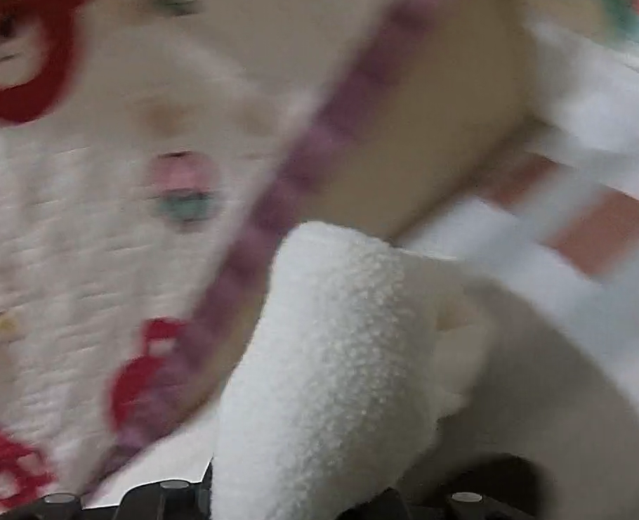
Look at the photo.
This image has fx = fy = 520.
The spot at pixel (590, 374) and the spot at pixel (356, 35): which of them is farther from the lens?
spot at pixel (356, 35)

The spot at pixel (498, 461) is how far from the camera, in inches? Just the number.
9.5

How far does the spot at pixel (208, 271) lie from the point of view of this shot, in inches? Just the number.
21.0

